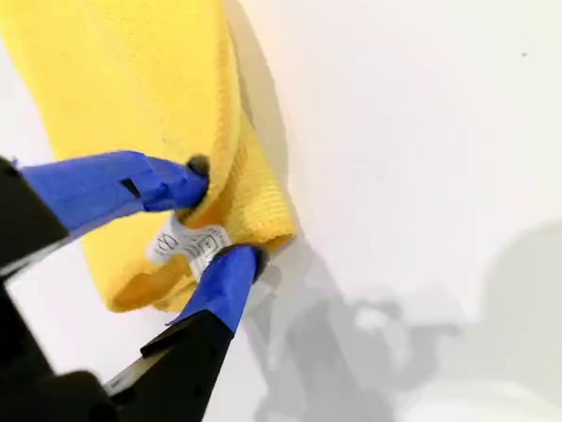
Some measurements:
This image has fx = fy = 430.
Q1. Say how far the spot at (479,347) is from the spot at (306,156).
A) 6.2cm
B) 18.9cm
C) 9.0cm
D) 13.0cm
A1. C)

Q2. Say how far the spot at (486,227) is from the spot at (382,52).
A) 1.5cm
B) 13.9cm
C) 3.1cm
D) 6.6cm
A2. D)

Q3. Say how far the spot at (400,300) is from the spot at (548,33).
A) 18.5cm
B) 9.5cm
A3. B)

